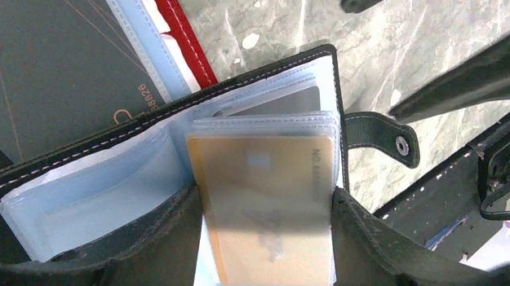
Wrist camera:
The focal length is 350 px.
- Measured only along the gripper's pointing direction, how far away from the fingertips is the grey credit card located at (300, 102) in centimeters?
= 3.8
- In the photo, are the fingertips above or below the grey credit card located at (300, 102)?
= below
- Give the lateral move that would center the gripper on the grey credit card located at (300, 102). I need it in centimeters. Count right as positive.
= +1.3
